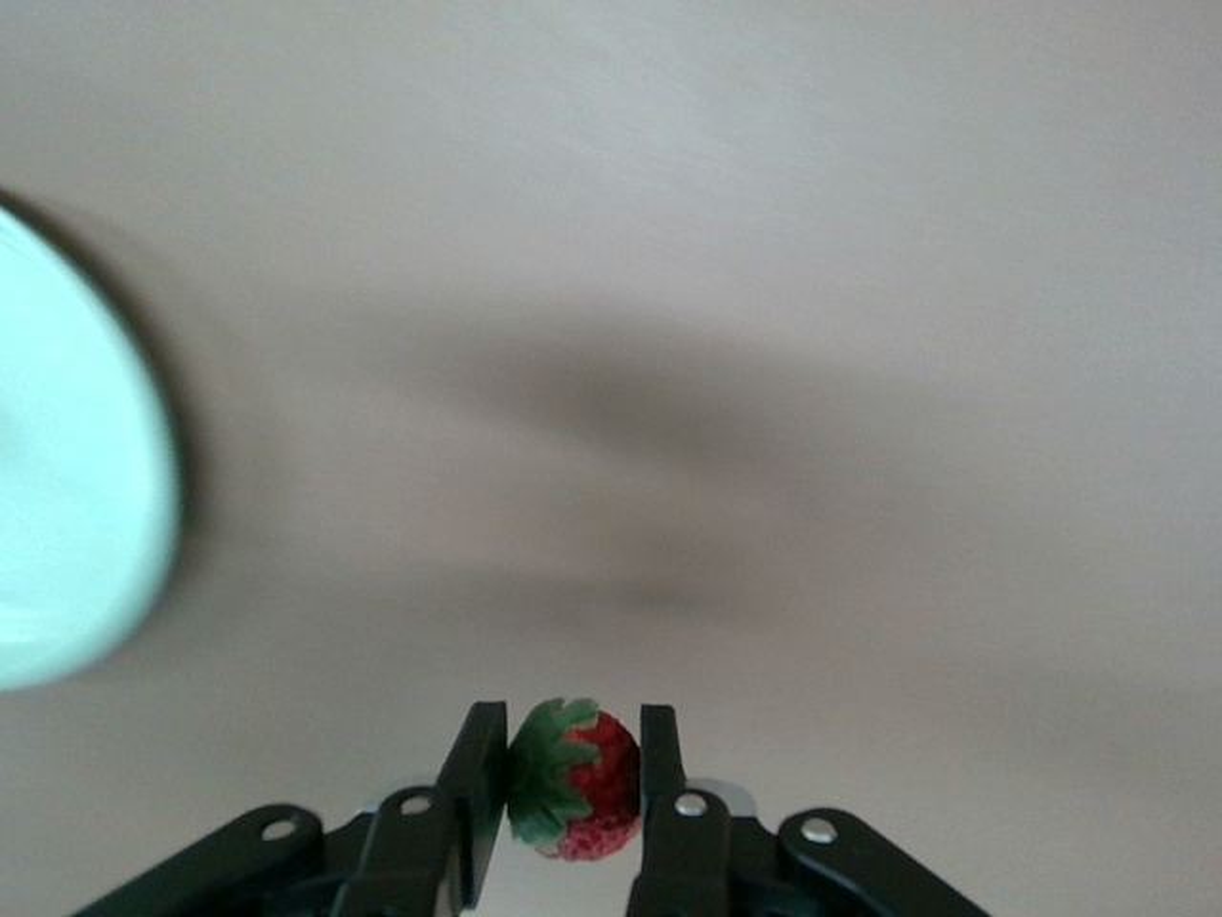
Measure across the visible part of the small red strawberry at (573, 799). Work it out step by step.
Physical size: about 3.0 cm
Edge pixels: (573, 700), (573, 858)
Size in pixels = 858 - 700 = 158 px
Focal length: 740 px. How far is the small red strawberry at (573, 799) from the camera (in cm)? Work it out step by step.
Distance from the camera = focal length * physical size / size in pixels = 740 * 3.0 / 158 = 14.1 cm
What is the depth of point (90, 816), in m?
0.335
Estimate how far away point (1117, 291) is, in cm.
24.7
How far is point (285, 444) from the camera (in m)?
0.277
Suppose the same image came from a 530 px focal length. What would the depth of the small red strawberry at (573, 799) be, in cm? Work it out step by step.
Distance from the camera = focal length * physical size / size in pixels = 530 * 3.0 / 158 = 10.1 cm
